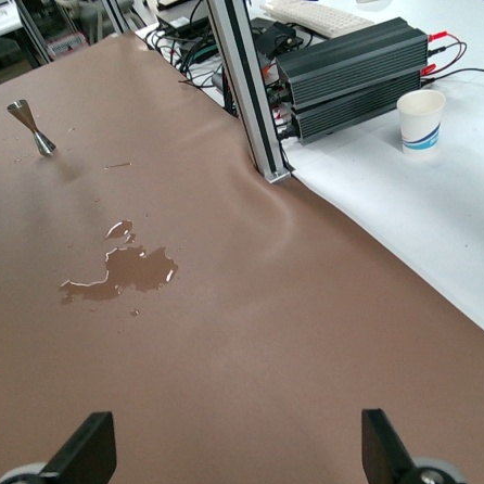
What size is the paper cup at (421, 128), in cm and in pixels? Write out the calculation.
Actual span ≈ 9.7 cm
Edges: (421, 90), (421, 155)
Apparent span = 155 − 90 = 65 px
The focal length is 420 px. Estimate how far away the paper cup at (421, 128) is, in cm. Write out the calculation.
Distance from the camera = focal length × actual span / apparent span = 420 × 9.7 / 65 = 62.7 cm
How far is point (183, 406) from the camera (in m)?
0.464
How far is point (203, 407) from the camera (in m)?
0.457
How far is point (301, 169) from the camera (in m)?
0.724
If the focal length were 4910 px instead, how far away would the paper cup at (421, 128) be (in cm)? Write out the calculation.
Distance from the camera = focal length × actual span / apparent span = 4910 × 9.7 / 65 = 732.7 cm
